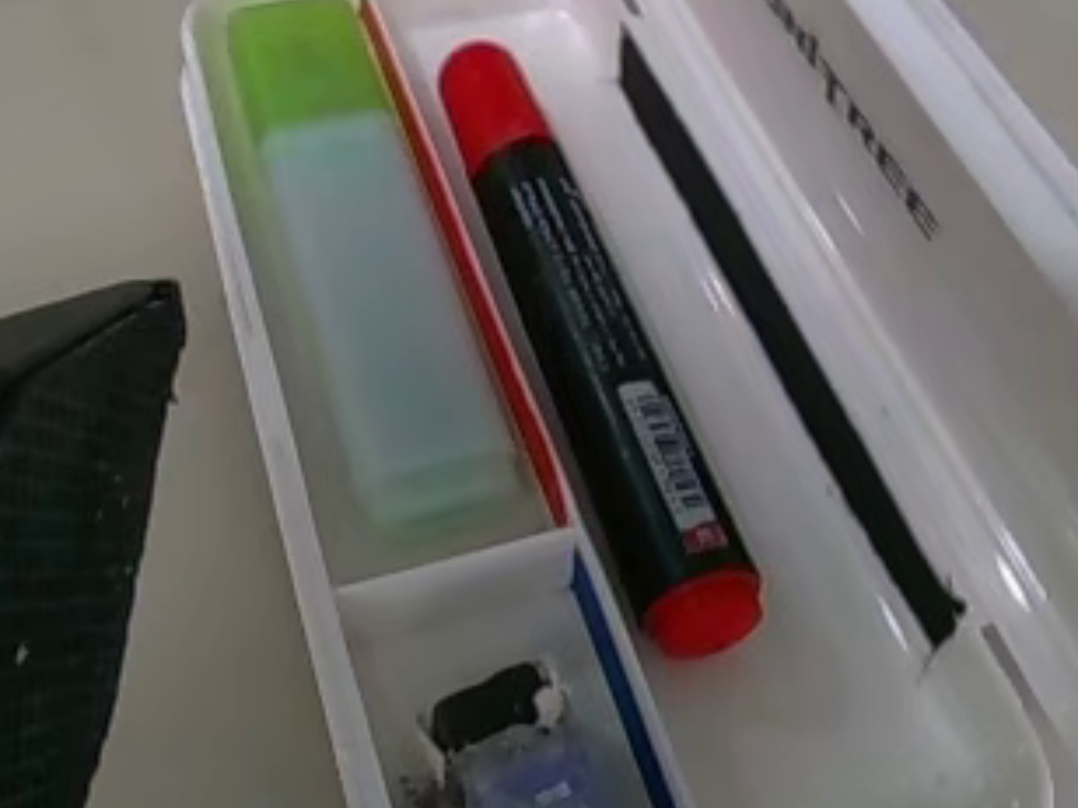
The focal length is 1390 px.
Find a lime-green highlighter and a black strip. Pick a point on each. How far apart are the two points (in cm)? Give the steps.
Lime-green highlighter: pixel (428, 438), depth: about 23.1 cm
Black strip: pixel (932, 603), depth: about 21.5 cm
Difference in the image plane: about 8.3 cm
Depth difference = 23.1 - 21.5 = 1.6 cm
Straight-line distance = sqrt(difference in the image plane^2 + depth difference^2) = sqrt(8.3^2 + 1.6^2) = 8.5 cm
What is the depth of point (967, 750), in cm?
20.2
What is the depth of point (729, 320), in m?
0.26
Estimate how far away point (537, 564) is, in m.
0.21
